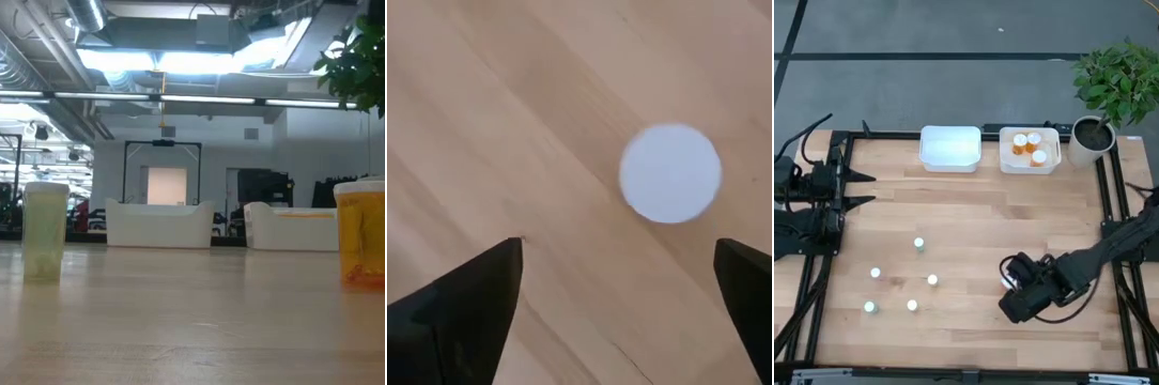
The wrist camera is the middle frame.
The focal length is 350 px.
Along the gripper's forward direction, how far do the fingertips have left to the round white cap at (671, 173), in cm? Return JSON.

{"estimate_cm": 5.1}

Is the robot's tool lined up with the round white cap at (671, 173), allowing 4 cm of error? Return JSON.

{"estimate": true}

